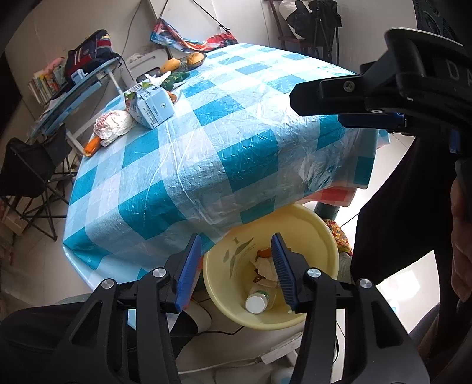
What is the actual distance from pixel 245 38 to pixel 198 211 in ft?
4.88

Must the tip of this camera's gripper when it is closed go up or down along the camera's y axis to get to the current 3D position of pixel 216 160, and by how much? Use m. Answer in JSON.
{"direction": "up", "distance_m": 0.061}

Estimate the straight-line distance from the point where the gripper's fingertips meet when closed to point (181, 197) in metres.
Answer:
0.06

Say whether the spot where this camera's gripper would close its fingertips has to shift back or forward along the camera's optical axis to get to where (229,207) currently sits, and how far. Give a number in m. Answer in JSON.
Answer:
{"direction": "forward", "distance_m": 0.073}

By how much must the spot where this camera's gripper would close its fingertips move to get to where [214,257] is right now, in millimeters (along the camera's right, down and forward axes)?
(-36, 80, 171)

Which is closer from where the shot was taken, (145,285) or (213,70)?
(145,285)

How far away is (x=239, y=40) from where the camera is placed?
103.9 centimetres

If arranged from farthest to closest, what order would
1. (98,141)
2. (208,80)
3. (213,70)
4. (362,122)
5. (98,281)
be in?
1. (213,70)
2. (208,80)
3. (98,141)
4. (98,281)
5. (362,122)

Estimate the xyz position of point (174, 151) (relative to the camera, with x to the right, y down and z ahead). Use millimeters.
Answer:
(-62, -42, 175)

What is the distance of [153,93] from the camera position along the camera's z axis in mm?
193

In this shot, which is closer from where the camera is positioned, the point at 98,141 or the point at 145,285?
the point at 145,285

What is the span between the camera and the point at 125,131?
9.41 inches

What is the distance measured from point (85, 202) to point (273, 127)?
235mm

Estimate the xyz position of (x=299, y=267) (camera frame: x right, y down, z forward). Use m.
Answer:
(0.033, 0.038, 0.082)

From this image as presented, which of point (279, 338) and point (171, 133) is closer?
point (171, 133)

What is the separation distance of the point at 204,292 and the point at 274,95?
52.1cm

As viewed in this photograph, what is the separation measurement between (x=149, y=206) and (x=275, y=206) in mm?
181

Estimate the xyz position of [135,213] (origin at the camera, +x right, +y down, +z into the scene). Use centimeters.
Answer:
(-9.2, 2.1, 15.0)

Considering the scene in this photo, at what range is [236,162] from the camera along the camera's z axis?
0.16m

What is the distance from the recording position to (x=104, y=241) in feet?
0.50

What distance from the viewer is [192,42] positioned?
0.91 m

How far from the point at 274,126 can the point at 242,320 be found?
0.25 metres

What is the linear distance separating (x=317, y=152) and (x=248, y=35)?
4.700 feet

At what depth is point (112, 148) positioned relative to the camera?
227mm

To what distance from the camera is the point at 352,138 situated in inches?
8.70

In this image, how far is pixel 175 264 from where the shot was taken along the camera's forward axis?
0.09 meters

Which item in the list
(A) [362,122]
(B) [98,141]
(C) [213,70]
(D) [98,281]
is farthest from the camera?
(C) [213,70]
